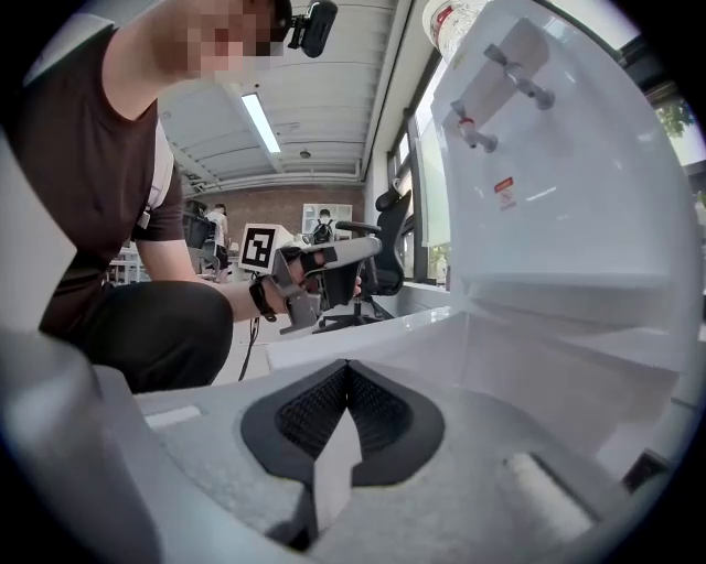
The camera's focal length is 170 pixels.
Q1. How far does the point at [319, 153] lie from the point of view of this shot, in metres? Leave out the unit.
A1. 3.110

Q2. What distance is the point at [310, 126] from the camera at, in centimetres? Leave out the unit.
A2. 228.3

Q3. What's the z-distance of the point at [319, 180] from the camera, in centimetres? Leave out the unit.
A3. 329.8

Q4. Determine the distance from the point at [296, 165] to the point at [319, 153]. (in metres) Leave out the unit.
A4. 0.587

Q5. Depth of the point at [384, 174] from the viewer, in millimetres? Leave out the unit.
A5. 2680

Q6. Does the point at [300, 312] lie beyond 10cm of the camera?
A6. yes

